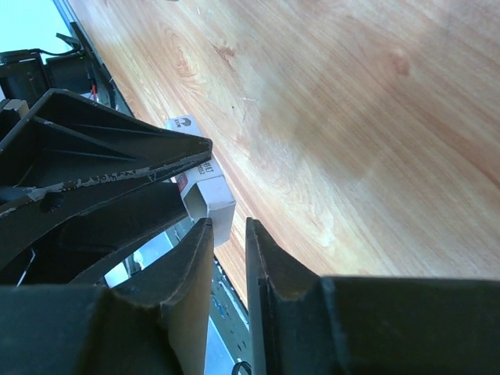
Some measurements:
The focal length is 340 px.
Q1. Lateral shift needed to align the end effector with the small white box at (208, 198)?
A1. 0.4 cm to the left.

